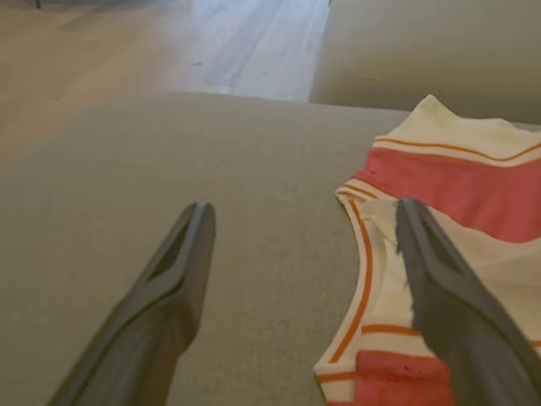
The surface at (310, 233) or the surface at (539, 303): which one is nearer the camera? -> The surface at (539, 303).
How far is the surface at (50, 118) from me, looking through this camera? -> 45.4 inches.
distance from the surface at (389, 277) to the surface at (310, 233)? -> 2.3 inches.
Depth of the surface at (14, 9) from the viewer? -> 70.3 inches.
